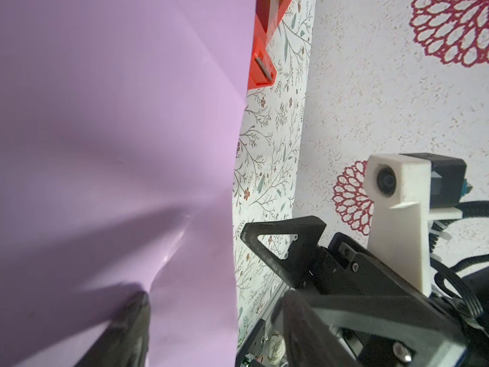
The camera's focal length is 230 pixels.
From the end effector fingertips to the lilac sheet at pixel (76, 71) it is 8.8 centimeters.
